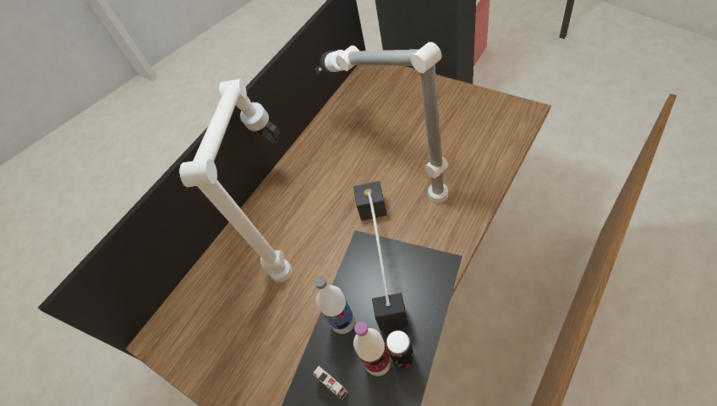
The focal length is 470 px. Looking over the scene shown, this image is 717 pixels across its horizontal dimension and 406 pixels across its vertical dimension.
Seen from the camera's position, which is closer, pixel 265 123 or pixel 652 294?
pixel 265 123

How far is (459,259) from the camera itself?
1.483 m

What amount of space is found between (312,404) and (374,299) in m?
0.342

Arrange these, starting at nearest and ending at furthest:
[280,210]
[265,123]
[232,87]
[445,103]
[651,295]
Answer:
1. [232,87]
2. [265,123]
3. [280,210]
4. [445,103]
5. [651,295]

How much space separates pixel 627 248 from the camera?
2.130 metres

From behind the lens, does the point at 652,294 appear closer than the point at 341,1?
No

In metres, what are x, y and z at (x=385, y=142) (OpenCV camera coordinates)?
(0.103, -0.234, 1.807)

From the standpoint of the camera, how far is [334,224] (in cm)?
163.7

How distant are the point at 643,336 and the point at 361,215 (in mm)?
1301

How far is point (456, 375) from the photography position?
1.952 meters

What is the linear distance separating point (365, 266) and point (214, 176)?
0.643 meters

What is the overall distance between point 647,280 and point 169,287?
6.408 feet

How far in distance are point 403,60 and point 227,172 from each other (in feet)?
2.476

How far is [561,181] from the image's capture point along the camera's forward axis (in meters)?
2.383

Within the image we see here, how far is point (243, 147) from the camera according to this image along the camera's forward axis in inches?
64.56

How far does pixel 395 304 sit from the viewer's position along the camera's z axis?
1317 mm

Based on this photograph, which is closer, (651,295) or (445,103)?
(445,103)

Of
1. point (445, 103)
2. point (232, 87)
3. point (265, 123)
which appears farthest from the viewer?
point (445, 103)

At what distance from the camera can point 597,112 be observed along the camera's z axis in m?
2.586

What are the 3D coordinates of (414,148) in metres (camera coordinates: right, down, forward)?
(0.213, -0.206, 1.766)

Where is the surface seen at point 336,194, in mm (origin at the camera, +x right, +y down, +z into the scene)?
(-82, -29, 1708)

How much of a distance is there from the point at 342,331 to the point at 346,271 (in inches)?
8.12

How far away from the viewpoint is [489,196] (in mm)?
1592
